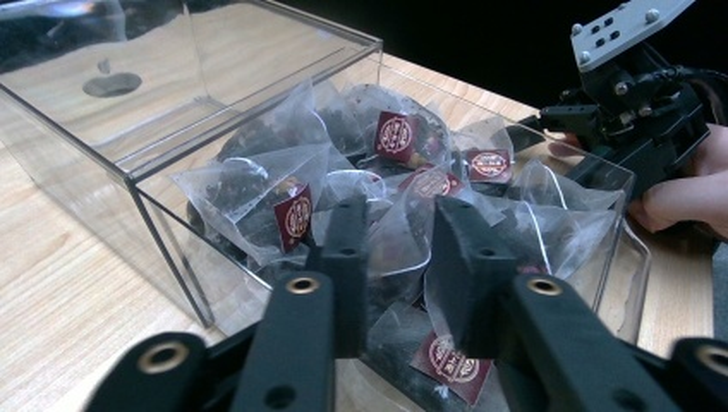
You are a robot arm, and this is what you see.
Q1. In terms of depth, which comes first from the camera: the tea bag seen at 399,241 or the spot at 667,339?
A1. The tea bag seen at 399,241.

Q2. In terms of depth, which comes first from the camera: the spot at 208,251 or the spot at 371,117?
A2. The spot at 208,251.

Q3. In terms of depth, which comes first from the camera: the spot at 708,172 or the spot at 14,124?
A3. The spot at 14,124.

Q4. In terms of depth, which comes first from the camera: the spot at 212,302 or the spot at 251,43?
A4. The spot at 212,302.

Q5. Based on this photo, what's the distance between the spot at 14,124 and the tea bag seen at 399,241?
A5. 19.6 centimetres.

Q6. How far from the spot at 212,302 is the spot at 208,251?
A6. 5.9 centimetres.

